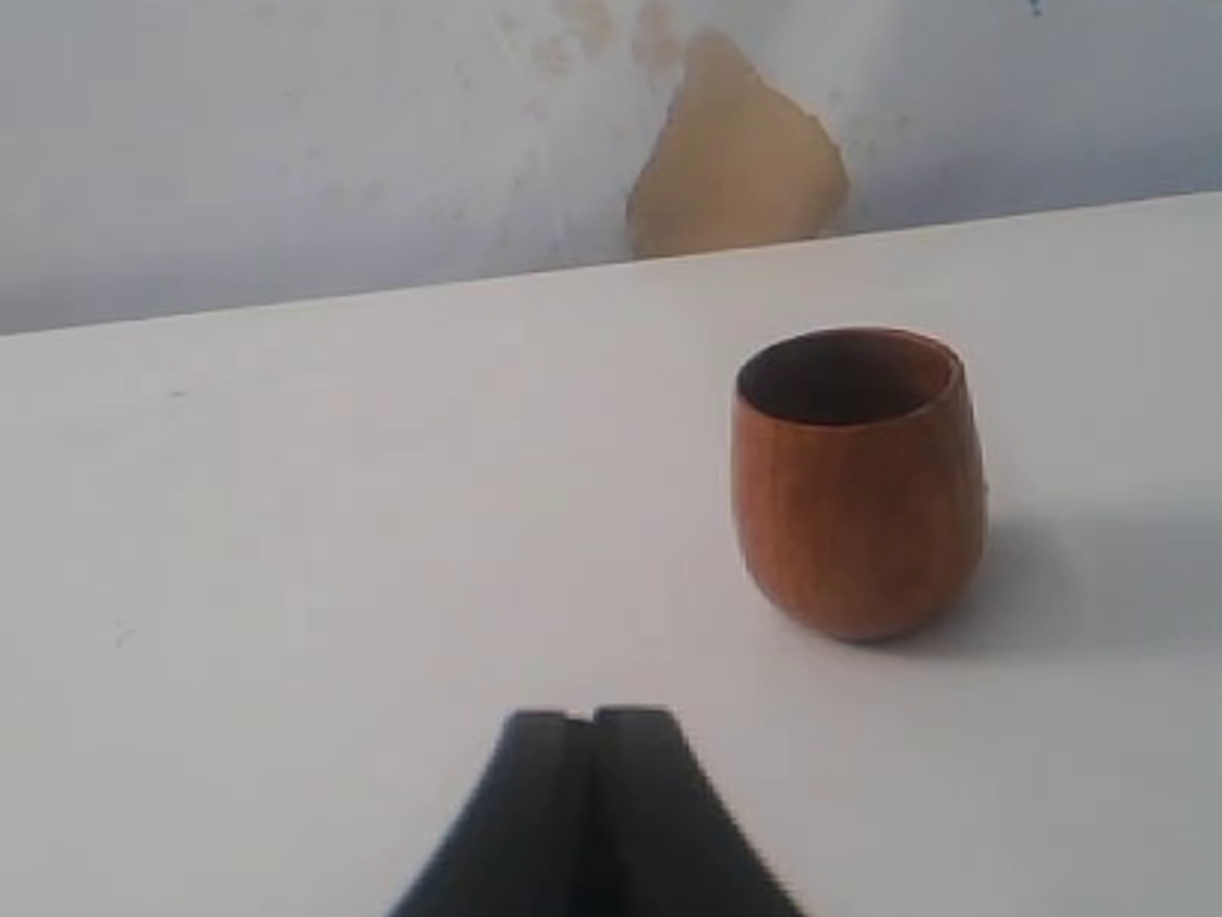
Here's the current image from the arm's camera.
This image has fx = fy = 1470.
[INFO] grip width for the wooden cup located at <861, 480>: 0.071 meters
